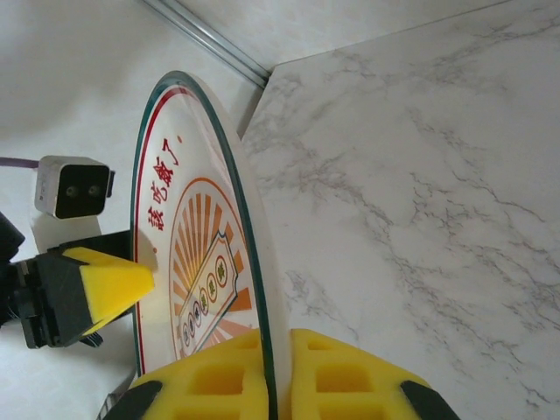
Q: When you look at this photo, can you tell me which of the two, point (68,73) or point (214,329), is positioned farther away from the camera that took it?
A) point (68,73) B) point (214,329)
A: A
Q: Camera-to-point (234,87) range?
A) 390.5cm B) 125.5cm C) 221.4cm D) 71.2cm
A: D
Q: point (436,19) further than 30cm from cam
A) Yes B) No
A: A
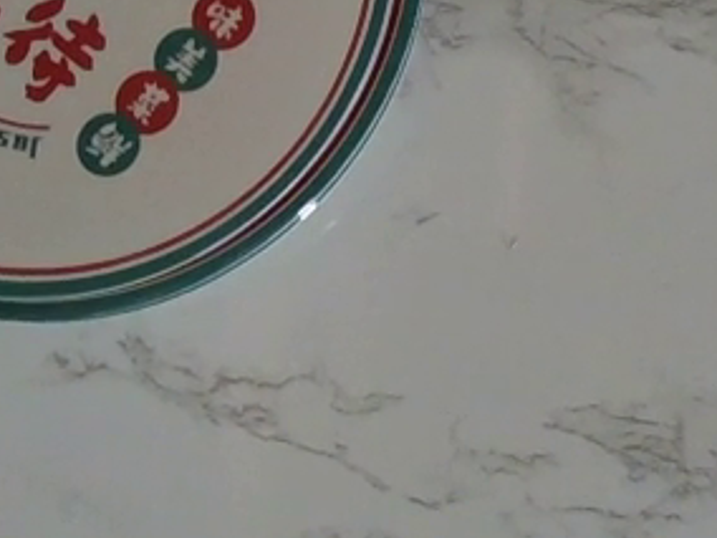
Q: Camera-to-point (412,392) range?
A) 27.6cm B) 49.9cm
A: A
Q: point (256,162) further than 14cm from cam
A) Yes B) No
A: A
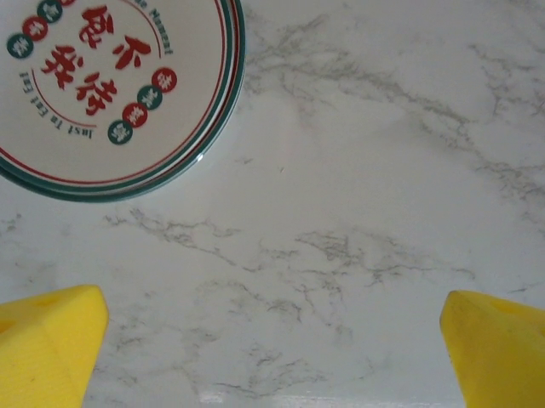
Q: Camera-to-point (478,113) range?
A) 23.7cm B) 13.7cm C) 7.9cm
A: A
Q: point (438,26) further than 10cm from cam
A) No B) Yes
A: B
